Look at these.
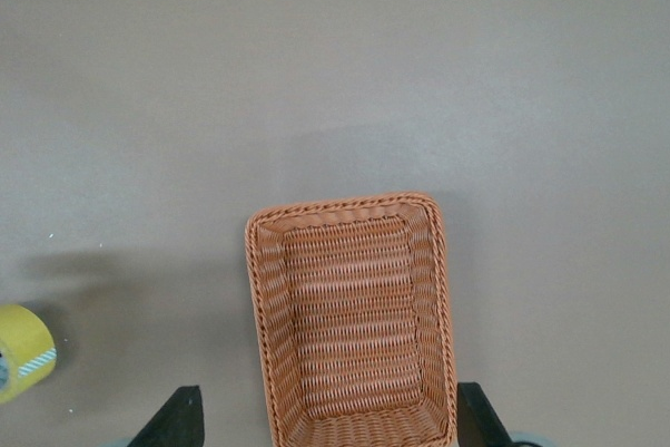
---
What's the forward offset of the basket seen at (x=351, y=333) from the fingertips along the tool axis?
roughly 427 millimeters
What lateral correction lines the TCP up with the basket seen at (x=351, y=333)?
4 millimeters to the right
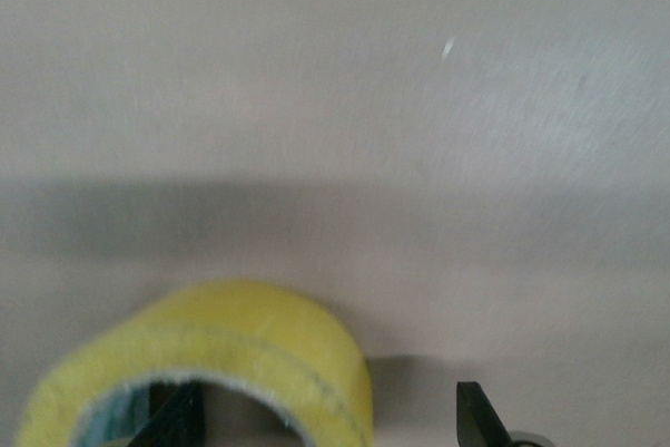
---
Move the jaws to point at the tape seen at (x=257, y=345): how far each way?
17 millimeters to the left and 35 millimeters up
